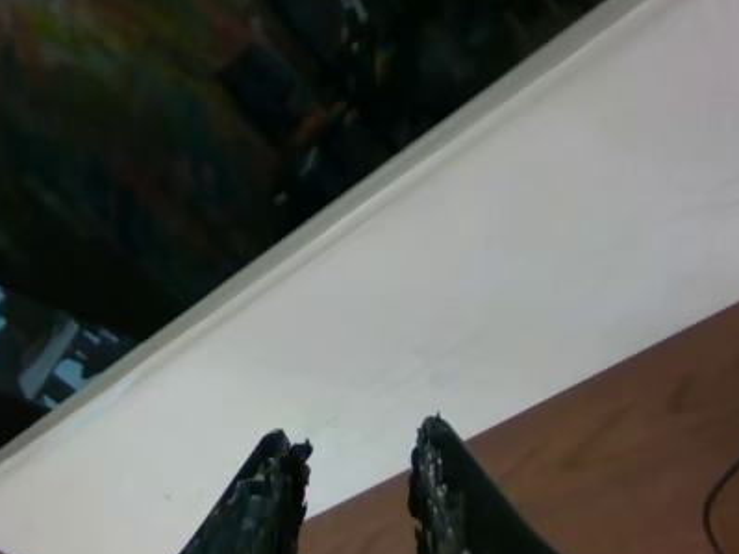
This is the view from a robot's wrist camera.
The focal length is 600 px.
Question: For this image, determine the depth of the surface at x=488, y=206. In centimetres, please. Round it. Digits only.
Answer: 66

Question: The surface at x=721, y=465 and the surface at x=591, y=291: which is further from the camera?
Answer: surface at x=591, y=291

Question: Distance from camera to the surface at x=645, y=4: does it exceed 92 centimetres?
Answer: no

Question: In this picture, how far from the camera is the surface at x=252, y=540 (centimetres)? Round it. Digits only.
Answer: 7

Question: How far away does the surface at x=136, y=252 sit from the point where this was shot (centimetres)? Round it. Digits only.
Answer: 108

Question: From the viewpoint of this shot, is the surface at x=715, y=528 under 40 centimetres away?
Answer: no

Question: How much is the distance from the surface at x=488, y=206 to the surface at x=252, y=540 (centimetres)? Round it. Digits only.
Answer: 62

